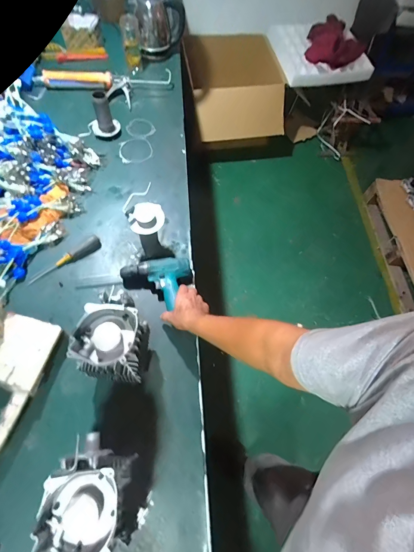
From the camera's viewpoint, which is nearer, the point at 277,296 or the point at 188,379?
the point at 188,379

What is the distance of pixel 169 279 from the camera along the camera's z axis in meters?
0.779

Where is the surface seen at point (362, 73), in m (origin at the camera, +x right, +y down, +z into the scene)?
(1.050, -1.370, 1.983)

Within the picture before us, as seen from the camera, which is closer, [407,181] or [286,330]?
[286,330]

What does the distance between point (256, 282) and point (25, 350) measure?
116.1cm

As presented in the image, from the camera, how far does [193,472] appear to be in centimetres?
62.4

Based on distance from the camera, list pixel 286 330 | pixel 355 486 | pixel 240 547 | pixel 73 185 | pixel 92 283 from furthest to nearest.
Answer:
pixel 240 547 → pixel 73 185 → pixel 92 283 → pixel 286 330 → pixel 355 486

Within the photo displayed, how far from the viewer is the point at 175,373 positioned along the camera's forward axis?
71.6 cm

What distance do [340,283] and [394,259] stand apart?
335 millimetres

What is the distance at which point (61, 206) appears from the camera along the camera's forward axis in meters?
0.879

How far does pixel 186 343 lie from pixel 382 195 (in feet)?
5.697

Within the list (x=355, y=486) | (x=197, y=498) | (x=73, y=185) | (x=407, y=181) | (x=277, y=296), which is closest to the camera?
(x=355, y=486)

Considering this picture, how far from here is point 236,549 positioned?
43.74 inches

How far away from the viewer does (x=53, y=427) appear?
0.650m

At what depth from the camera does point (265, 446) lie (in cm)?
129.1

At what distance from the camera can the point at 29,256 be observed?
81.5 centimetres

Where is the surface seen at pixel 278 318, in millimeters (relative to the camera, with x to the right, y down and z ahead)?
(389, 229, 1598)

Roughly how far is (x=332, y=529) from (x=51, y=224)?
0.888 metres

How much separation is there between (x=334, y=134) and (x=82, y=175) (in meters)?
2.023

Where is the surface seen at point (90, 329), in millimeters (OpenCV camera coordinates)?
(-226, 103, 569)

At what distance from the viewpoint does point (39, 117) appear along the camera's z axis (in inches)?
36.04

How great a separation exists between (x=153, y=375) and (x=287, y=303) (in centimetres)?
103.4

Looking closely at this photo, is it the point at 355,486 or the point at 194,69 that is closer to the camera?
the point at 355,486
